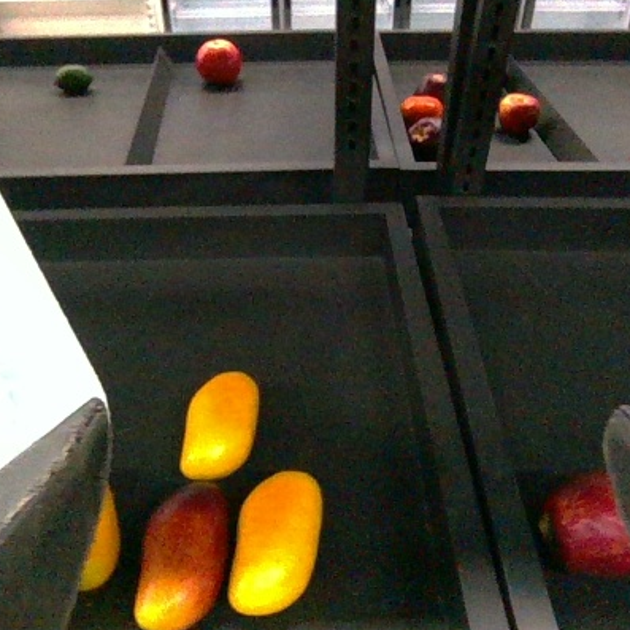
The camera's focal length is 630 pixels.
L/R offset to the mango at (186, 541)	Left: 10.0 cm
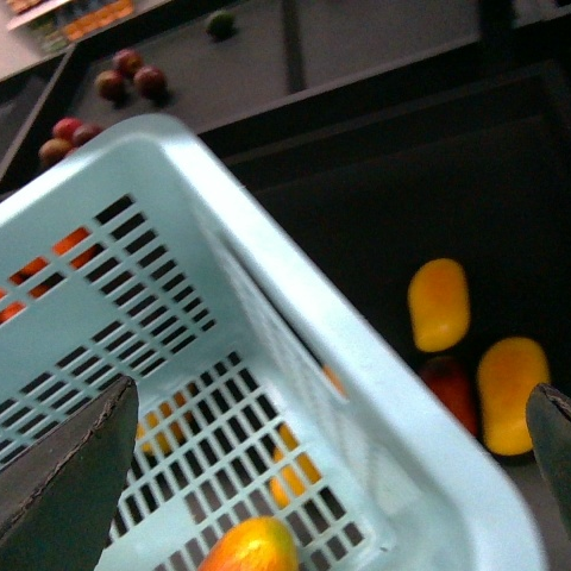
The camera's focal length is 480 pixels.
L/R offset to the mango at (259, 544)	Left: 2.9 cm
